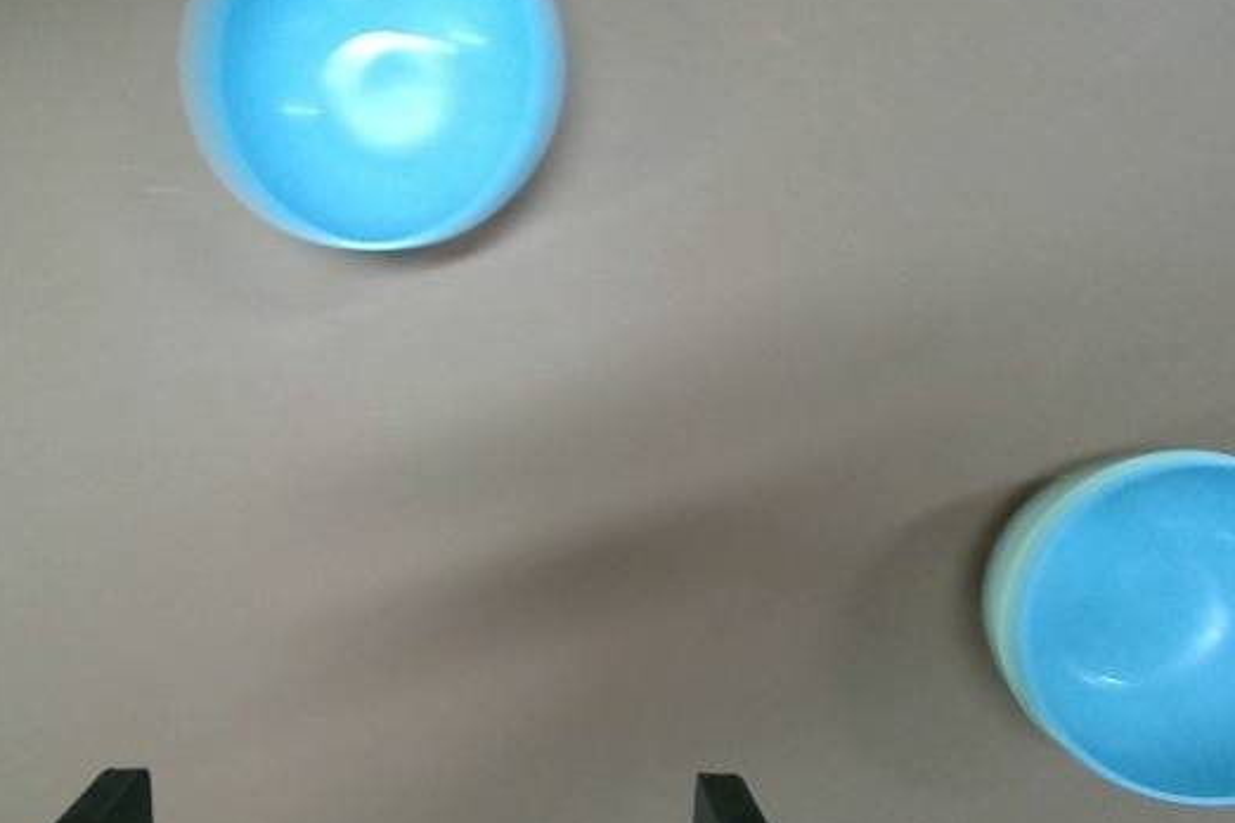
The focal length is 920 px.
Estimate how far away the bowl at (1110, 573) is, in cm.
38.0
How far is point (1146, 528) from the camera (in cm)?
40.2
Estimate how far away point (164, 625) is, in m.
0.44
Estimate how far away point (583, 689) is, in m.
0.43
